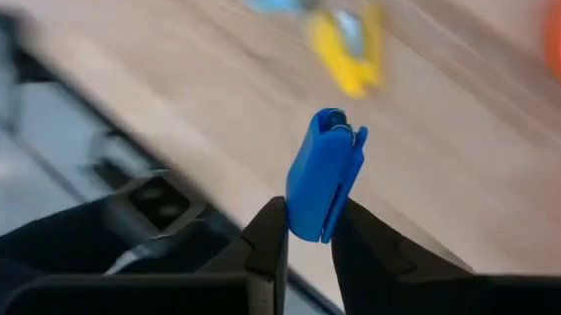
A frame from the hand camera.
The z-distance from the camera to the small blue plastic staple remover at column 324, row 175 is 0.09 metres.
Of pixel column 549, row 200 and pixel column 170, row 199, the one with the larger depth is pixel column 170, row 199.
From the look of it, pixel column 328, row 289 is 0.23 metres from the camera.
